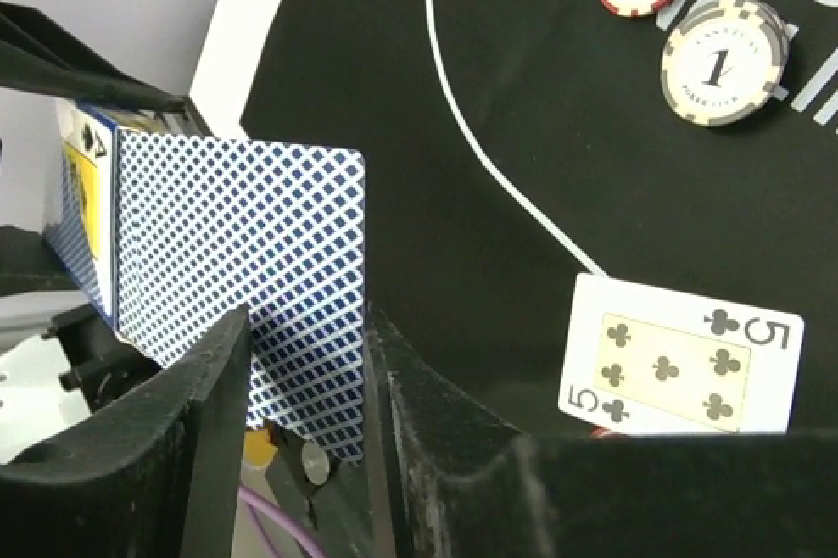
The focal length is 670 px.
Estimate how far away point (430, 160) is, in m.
0.362
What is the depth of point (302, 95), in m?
0.456
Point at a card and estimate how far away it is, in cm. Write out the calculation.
Location: (660, 362)
Endpoints: (567, 347), (795, 385)
Apparent size = √((795 - 567)² + (385 - 347)²) = 231 px
True size ≈ 8.7 cm
Depth = focal length × true size / apparent size = 670 × 8.7 / 231 = 25.2 cm
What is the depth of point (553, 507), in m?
0.032
